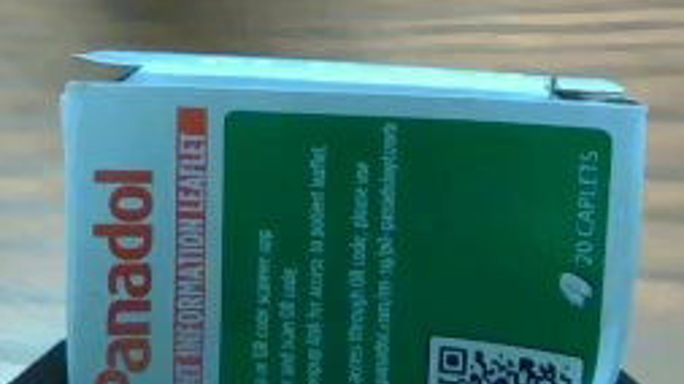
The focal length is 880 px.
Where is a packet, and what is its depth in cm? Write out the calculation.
Location: (352, 225)
Endpoints: (68, 305), (628, 305)
Size in the image = 628 − 68 = 560 px
Physical size ≈ 4.7 cm
Distance from the camera = focal length × physical size / size in the image = 880 × 4.7 / 560 = 7.4 cm
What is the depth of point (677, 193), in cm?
26.7
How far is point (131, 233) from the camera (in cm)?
7.5
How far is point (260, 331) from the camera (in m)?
0.074
